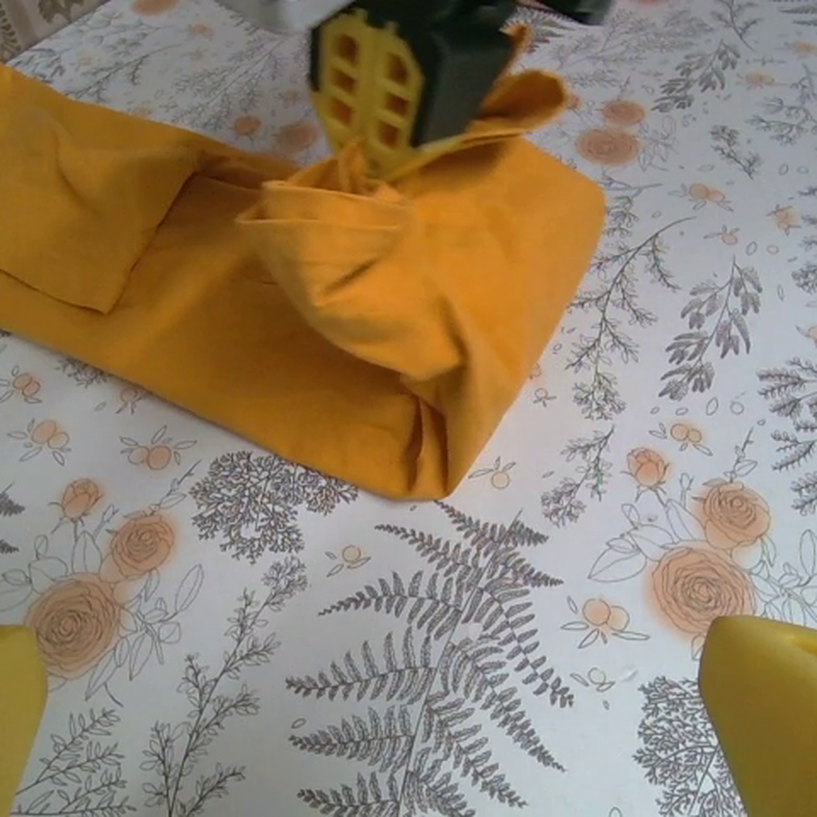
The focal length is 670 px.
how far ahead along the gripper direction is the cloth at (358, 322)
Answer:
143 mm
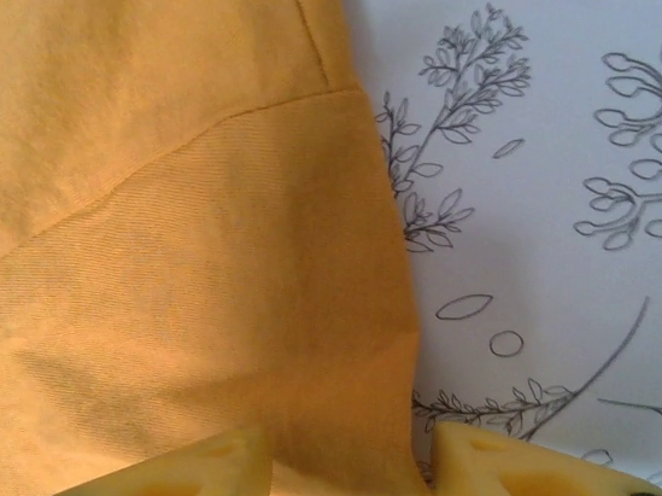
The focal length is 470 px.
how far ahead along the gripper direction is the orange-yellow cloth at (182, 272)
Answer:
22 mm
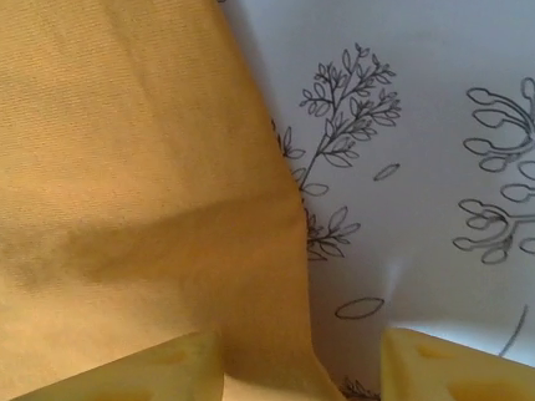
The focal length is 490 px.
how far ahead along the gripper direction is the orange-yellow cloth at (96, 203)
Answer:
30 mm
